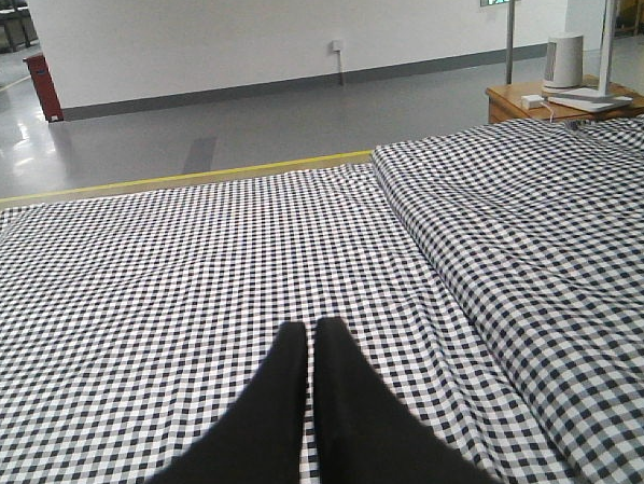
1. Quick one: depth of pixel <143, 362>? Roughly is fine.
82 cm
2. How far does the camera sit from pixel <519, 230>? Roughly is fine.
91 cm
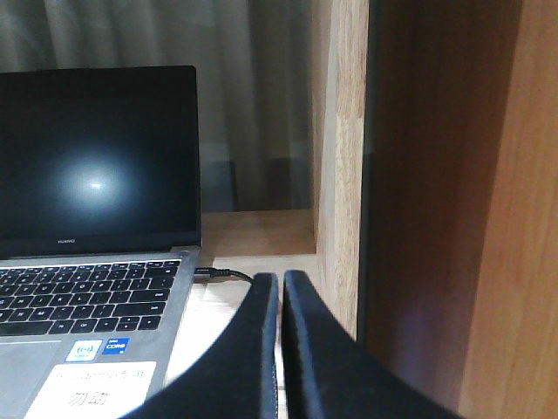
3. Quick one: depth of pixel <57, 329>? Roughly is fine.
38 cm
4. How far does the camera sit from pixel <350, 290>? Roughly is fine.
34 cm
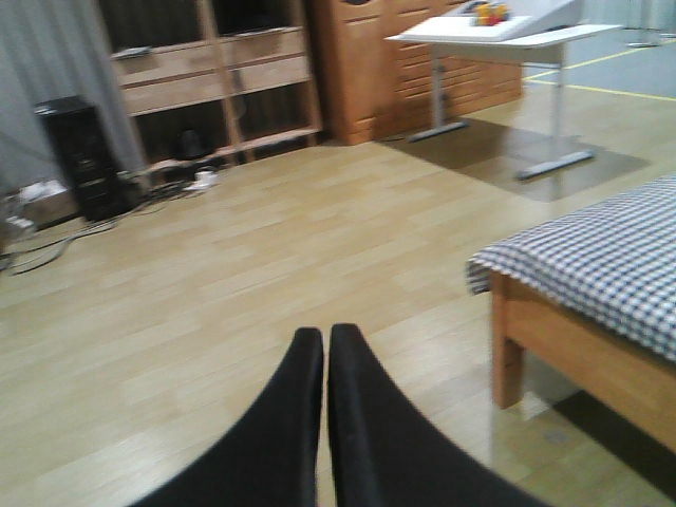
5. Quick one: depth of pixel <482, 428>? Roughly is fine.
127 cm
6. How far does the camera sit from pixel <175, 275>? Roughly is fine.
217 cm
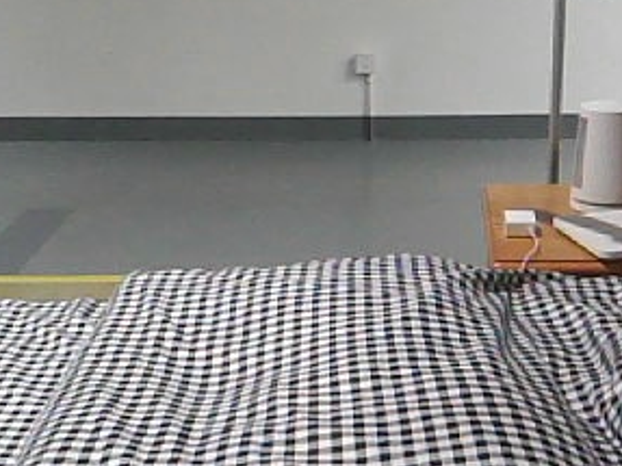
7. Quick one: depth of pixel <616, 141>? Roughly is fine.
187 cm
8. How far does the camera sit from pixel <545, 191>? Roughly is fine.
201 cm
